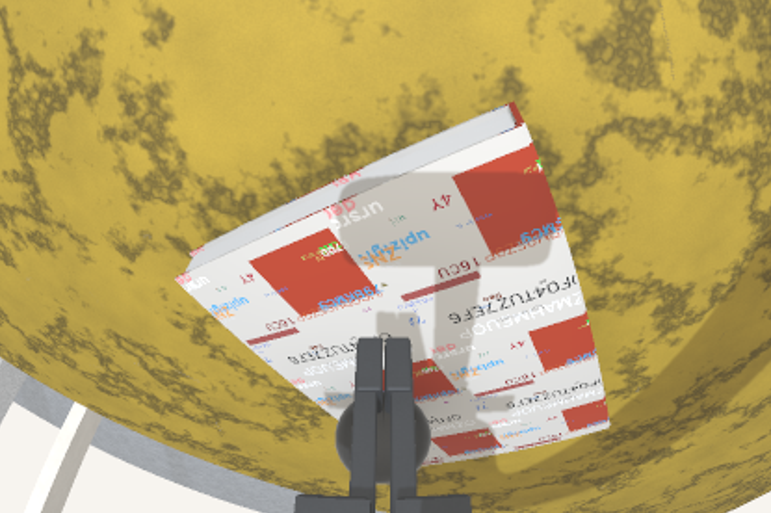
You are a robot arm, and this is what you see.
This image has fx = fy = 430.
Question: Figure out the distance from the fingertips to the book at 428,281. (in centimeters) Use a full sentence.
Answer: The distance separating the book at 428,281 from the fingertips is 3.1cm.

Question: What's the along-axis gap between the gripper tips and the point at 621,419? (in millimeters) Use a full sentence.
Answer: Moving straight along its axis, the tool tip reaches the level of the point at 621,419 after 32mm.

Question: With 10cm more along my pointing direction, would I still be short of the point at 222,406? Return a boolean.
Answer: false

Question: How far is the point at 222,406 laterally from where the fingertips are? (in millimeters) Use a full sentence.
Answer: The lateral shift required before the jaws line up with the point at 222,406 is 102mm to the left.

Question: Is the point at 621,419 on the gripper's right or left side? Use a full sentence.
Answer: Compared with the jaws, the point at 621,419 is off to the right.

